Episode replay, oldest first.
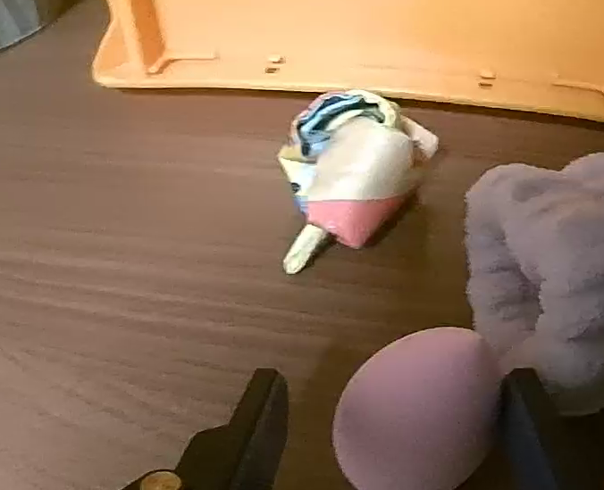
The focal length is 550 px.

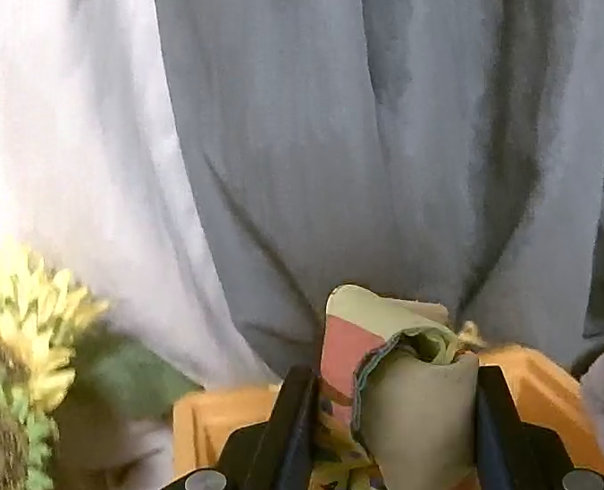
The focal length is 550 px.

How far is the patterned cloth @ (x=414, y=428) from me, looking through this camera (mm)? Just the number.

107

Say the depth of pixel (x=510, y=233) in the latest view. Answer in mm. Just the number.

409

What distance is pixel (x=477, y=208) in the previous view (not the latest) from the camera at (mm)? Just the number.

150

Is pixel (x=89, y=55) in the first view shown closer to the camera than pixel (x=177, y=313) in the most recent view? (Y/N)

Y

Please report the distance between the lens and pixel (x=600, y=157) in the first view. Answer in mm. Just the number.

143

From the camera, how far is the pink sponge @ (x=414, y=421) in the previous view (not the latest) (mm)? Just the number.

109

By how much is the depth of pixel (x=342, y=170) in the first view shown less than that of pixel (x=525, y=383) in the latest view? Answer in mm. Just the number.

238

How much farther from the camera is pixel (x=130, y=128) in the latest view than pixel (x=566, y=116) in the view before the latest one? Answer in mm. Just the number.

146

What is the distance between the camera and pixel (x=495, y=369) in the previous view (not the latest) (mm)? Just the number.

114

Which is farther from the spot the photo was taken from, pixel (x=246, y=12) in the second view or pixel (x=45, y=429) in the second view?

pixel (x=246, y=12) in the second view

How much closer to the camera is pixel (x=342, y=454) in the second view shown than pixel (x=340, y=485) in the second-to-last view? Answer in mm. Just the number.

20

